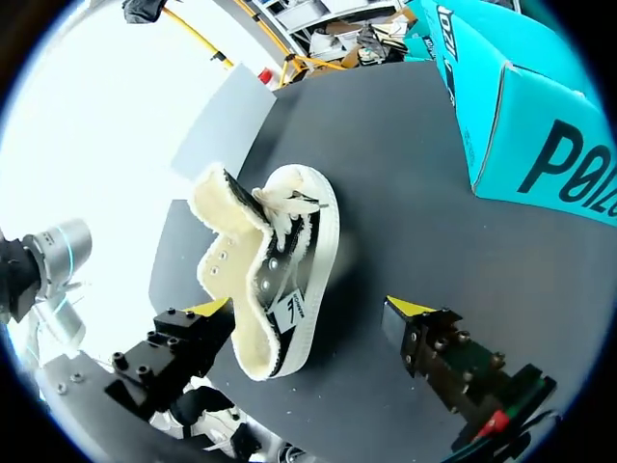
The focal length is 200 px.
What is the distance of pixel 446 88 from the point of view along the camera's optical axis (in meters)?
0.206

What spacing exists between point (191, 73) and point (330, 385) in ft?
6.703

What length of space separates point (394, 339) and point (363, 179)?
19.2cm

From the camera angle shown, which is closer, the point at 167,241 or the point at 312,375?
the point at 312,375

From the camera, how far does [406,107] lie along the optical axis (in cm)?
23.7

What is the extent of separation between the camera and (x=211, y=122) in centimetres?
30.5

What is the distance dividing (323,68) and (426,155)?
7.089ft

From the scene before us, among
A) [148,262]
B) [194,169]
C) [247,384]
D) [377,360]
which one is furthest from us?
[148,262]

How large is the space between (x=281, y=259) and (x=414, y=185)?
6.44 inches

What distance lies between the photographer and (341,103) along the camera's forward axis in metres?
0.306

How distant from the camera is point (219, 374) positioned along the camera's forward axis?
0.843 ft

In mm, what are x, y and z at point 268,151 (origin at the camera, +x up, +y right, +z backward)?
(147, -79, -359)

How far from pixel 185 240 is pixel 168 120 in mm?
1349

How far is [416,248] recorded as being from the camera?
0.183 m

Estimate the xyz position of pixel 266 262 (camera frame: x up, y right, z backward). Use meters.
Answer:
(-0.026, -0.035, -0.158)

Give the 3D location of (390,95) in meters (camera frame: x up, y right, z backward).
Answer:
(0.219, 0.132, -0.259)

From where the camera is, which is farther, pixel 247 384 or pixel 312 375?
pixel 247 384

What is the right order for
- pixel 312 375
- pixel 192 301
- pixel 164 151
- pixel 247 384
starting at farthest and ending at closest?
pixel 164 151 → pixel 192 301 → pixel 247 384 → pixel 312 375

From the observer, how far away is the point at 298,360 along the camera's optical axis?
18.8cm

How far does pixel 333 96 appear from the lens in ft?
1.066

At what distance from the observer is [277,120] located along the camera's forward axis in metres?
0.386

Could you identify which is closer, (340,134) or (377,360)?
(377,360)

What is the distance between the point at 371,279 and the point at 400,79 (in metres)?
0.335
